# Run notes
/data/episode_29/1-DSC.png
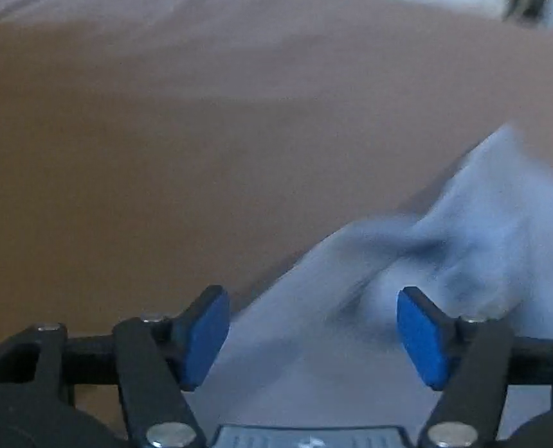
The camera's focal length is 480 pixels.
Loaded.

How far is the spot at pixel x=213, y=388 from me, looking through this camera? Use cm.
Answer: 17.8 centimeters.
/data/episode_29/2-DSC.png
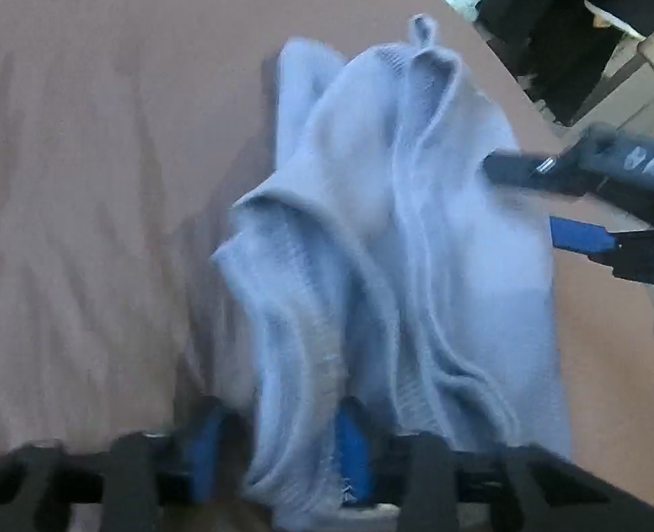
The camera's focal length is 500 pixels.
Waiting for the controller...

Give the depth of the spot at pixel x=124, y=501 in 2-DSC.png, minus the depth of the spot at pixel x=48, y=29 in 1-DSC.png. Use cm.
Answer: -26.6 centimeters.
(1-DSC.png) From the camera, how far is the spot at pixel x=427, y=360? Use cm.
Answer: 10.9 centimeters.
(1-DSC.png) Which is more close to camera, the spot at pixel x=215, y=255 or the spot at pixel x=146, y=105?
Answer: The spot at pixel x=215, y=255.
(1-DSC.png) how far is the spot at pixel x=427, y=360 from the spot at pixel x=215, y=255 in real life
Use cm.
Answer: 13.6 centimeters.
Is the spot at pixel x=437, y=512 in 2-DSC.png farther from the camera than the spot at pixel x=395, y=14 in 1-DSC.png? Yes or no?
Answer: No.
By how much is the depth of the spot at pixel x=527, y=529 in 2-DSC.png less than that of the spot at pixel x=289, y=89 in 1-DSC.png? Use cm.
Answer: 25.0 centimeters.
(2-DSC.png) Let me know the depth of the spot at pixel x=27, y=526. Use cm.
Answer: 5.7 centimeters.
